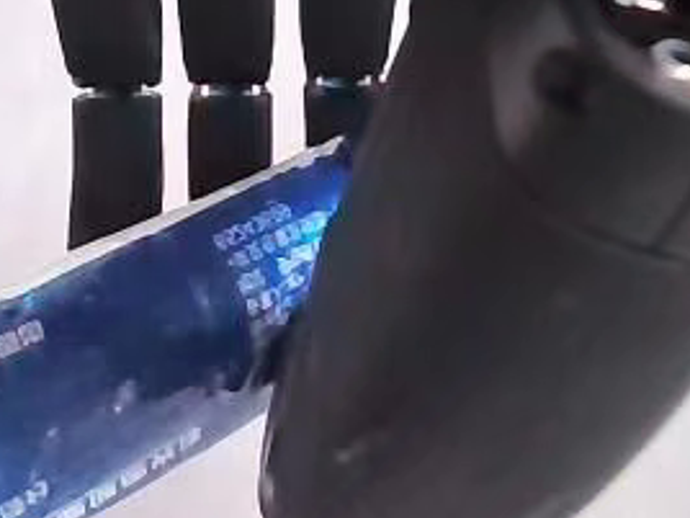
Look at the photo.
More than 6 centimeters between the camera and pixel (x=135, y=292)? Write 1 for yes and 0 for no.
1
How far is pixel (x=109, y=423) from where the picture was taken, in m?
0.100
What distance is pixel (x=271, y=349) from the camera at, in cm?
10.9
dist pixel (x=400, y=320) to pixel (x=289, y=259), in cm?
4.6
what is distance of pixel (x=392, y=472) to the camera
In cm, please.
7.9
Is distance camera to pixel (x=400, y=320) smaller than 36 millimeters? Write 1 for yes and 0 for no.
0
